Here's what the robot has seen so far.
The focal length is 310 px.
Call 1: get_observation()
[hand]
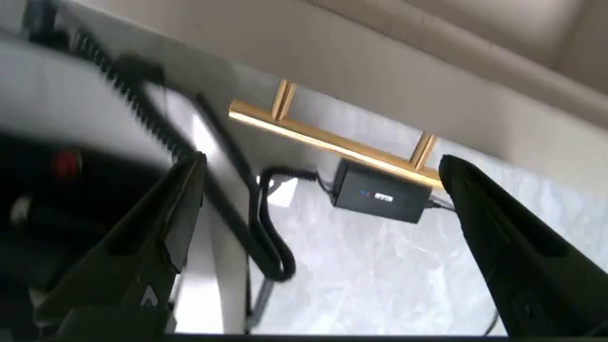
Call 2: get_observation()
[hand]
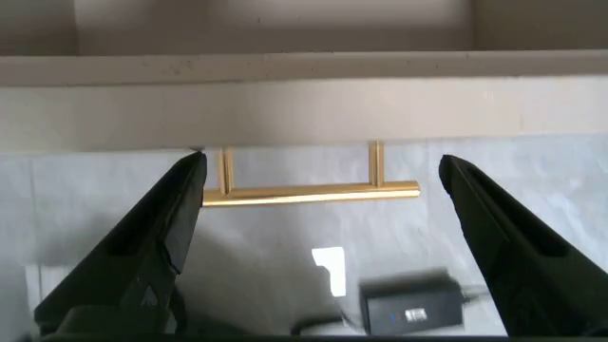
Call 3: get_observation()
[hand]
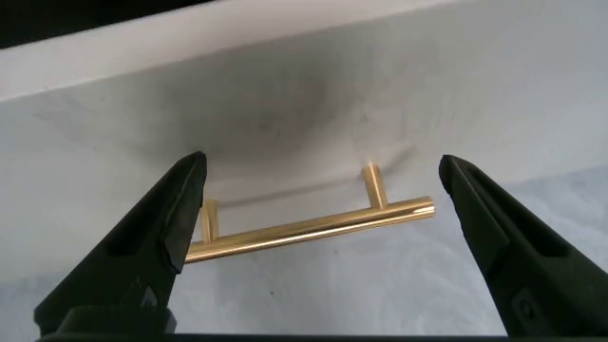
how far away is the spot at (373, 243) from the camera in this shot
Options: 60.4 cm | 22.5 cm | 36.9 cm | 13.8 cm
60.4 cm
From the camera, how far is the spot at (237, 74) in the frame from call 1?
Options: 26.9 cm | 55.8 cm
55.8 cm
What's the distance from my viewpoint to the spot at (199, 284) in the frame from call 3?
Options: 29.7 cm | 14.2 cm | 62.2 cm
62.2 cm
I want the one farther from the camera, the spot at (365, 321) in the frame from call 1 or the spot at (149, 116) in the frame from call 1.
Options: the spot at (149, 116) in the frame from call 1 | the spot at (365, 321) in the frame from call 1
the spot at (365, 321) in the frame from call 1
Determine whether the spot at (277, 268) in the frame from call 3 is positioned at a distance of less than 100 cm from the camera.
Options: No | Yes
Yes
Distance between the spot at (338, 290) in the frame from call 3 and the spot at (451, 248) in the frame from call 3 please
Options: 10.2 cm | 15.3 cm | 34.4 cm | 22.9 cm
22.9 cm
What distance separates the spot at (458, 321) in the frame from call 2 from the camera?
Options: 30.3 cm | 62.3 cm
62.3 cm
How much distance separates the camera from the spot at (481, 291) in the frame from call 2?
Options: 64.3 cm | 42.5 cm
64.3 cm
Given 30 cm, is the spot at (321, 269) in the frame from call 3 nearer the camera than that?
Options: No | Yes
No
